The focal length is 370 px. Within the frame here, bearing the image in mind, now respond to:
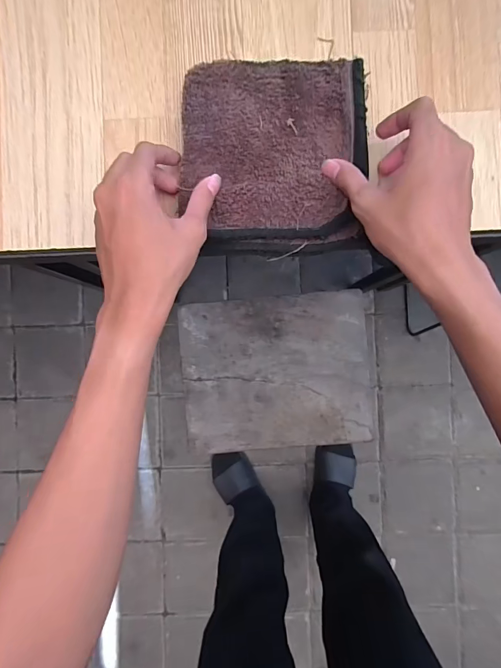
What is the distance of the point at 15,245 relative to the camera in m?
0.33

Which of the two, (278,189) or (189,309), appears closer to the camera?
(278,189)

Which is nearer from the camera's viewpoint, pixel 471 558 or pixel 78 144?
pixel 78 144

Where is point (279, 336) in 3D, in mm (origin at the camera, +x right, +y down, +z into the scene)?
(46, 4, 597)

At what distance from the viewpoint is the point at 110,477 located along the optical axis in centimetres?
23.5

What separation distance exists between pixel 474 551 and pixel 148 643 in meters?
1.00

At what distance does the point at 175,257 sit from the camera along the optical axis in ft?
0.86

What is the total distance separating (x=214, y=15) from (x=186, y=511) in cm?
115.4

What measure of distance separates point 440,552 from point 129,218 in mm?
1286

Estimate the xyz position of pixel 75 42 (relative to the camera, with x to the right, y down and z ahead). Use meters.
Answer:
(-0.158, -0.264, 0.336)

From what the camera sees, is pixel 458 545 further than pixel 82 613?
Yes

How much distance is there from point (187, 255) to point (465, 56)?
30.7 centimetres

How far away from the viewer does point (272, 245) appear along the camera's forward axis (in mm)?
323

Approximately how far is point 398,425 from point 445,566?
44.0cm

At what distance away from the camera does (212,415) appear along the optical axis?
0.59 metres

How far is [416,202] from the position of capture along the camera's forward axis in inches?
9.80

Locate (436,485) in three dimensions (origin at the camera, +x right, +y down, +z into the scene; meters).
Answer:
(0.541, 0.439, 1.082)

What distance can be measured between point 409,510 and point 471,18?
1134 mm

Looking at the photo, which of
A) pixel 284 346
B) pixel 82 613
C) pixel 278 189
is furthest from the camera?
pixel 284 346

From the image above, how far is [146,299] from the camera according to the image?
25.4cm

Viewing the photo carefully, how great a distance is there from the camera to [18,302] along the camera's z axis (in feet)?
3.75

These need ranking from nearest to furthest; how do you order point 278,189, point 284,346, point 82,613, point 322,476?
1. point 82,613
2. point 278,189
3. point 284,346
4. point 322,476

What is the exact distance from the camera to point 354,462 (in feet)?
3.54
